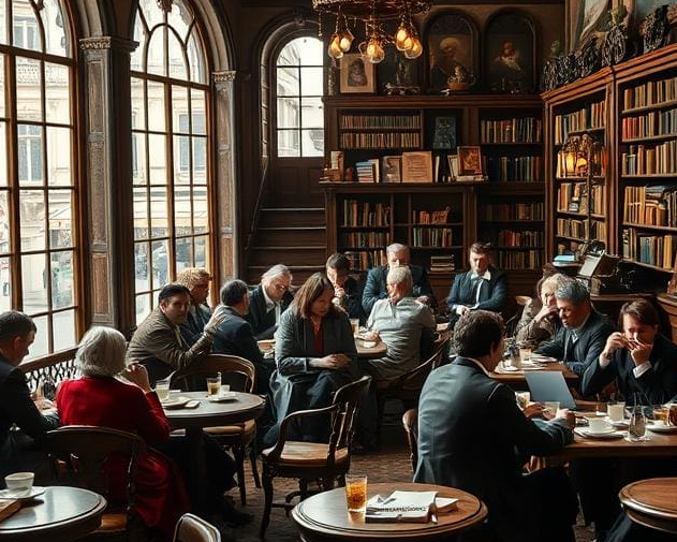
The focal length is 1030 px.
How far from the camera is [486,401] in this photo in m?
4.12

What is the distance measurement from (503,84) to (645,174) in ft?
12.7

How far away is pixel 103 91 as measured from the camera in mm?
8743

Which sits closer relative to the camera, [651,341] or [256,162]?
[651,341]

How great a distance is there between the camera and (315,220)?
12471 mm

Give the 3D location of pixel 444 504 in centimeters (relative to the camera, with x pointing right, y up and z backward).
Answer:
(39, -85, -375)

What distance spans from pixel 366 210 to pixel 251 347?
4.96 meters

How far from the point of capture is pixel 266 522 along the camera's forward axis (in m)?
5.94

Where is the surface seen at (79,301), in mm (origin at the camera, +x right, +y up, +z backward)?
(-2185, -254, -8747)

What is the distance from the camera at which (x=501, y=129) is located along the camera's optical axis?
12070 millimetres

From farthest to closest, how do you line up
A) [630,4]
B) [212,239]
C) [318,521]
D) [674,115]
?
1. [212,239]
2. [630,4]
3. [674,115]
4. [318,521]

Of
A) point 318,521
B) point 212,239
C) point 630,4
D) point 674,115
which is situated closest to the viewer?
point 318,521

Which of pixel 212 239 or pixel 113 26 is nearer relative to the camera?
pixel 113 26

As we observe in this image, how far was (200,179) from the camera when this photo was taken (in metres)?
11.5

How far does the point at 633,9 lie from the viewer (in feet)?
30.6

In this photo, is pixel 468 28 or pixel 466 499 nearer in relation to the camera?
pixel 466 499

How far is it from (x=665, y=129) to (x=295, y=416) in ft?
13.5

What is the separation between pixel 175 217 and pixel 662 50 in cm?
521

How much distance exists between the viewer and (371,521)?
11.7ft

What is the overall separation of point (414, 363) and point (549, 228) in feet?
13.3

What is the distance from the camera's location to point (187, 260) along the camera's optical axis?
36.1ft

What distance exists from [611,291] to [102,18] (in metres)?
4.88

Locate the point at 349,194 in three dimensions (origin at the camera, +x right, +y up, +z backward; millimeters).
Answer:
(125, 884, -11930)
